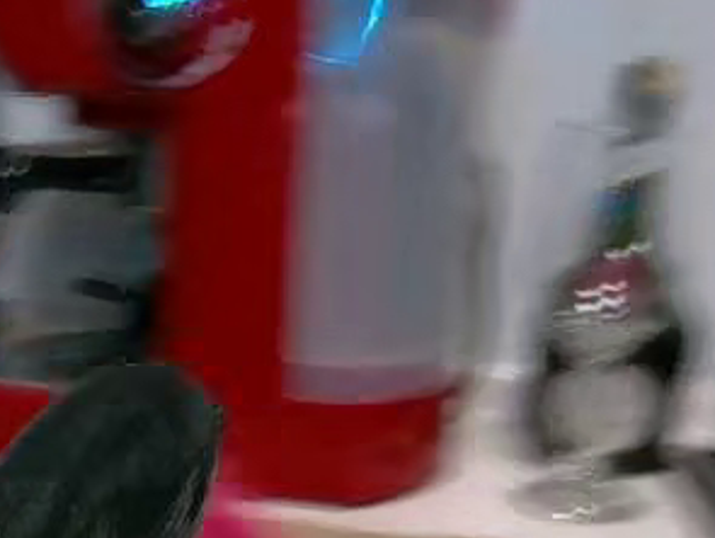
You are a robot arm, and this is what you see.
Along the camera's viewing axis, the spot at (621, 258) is 52.8 centimeters out.
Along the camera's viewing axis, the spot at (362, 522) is 44.3 centimeters out.
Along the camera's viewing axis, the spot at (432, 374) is 48.8 centimeters out.
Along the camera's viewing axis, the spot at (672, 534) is 44.6 centimeters out.
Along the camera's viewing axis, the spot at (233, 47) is 44.7 centimeters out.
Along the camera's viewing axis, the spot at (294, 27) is 44.6 centimeters out.
